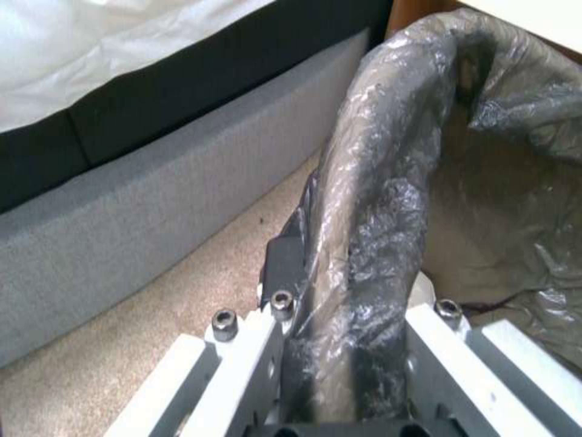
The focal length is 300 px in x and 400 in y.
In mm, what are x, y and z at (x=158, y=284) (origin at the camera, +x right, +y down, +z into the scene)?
(-221, 76, 491)

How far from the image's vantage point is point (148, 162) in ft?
1.343

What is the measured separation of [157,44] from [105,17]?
0.208 feet

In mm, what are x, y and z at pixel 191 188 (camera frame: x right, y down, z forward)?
(-156, -41, 463)

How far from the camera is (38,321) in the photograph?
15.64 inches

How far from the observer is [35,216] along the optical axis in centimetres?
34.3

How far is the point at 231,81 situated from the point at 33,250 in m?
0.316

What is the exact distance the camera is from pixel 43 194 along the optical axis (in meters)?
0.352

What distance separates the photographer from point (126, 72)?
1.057ft

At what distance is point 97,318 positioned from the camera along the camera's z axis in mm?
453

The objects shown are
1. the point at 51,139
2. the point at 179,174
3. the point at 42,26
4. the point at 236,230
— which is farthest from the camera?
the point at 236,230

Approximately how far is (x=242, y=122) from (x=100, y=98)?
8.13 inches

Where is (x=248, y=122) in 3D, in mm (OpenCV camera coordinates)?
(-72, -129, 504)

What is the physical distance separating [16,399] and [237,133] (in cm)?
41.1

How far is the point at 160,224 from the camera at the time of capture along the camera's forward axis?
447 millimetres

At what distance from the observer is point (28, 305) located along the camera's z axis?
1.238ft

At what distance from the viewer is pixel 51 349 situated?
425mm

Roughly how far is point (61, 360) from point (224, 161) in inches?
12.63

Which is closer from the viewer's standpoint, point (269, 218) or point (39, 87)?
point (39, 87)

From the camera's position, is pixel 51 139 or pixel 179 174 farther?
pixel 179 174

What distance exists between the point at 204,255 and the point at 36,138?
26.8 cm

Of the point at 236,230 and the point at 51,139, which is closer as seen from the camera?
the point at 51,139

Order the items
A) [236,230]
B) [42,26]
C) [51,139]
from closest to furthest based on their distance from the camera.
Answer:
[42,26]
[51,139]
[236,230]
